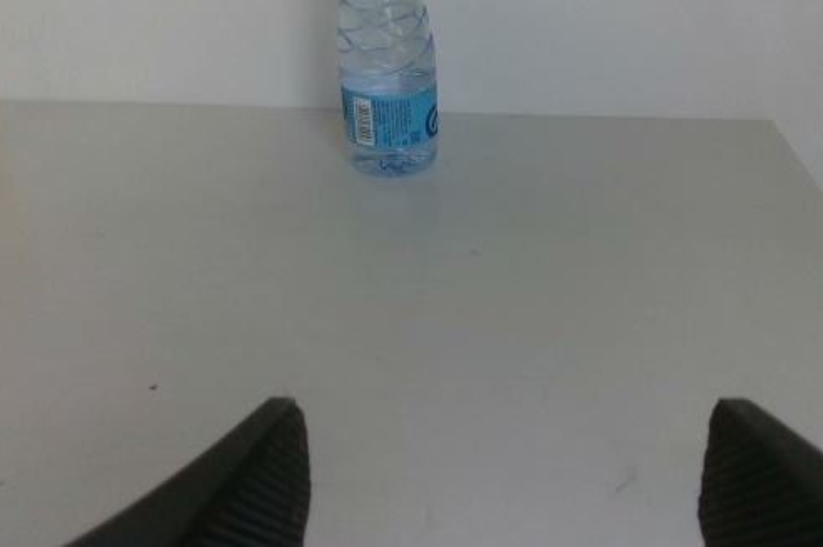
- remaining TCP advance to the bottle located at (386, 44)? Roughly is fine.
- 40 cm.
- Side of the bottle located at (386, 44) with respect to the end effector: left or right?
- Left.
